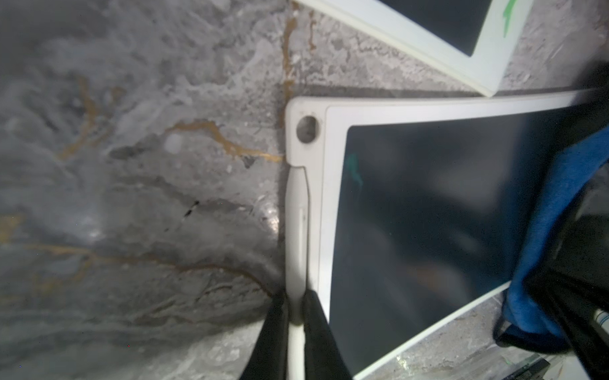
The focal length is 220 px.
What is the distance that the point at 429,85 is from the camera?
8.2cm

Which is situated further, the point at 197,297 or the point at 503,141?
the point at 503,141

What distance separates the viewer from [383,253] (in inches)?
4.18

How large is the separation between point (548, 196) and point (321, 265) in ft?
0.531

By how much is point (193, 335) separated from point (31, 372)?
0.040 metres

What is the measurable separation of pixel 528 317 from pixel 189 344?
273mm

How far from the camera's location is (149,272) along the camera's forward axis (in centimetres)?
6.5

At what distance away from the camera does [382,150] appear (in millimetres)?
82

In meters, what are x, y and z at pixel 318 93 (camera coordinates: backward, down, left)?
(-0.066, -0.027, -0.004)

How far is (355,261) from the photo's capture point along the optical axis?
99 mm

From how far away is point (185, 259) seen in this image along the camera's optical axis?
2.70 inches

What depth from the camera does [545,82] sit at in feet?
0.382

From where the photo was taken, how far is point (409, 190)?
0.097m

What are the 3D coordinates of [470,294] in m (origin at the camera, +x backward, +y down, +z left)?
(-0.173, 0.071, -0.122)

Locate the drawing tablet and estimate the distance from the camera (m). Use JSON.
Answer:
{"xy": [430, 213], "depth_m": 0.109}

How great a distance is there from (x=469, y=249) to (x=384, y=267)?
71mm

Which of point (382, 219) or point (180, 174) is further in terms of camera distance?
point (382, 219)

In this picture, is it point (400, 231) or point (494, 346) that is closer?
point (400, 231)
